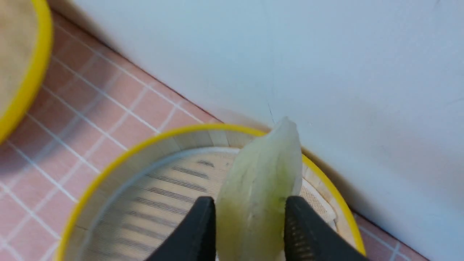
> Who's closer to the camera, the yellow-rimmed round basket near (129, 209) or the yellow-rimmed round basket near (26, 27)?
The yellow-rimmed round basket near (129, 209) is closer to the camera.
